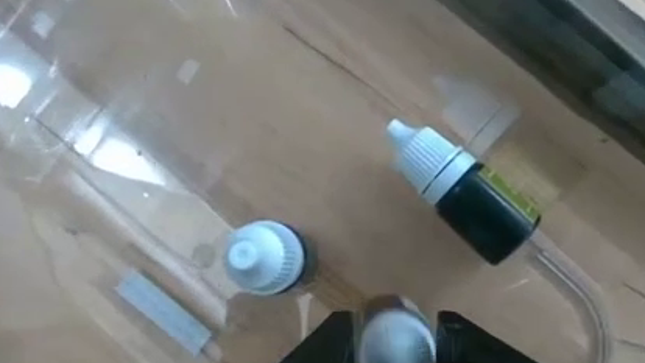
**Is a rightward sweep from the image centre the one that risks meeting the small bottle at (489, 212)?**
yes

**If every pixel's x is replaced by the image width minus x, which side of the small bottle at (489, 212) does the white cap at (265, 251) land on, left or right?**
right

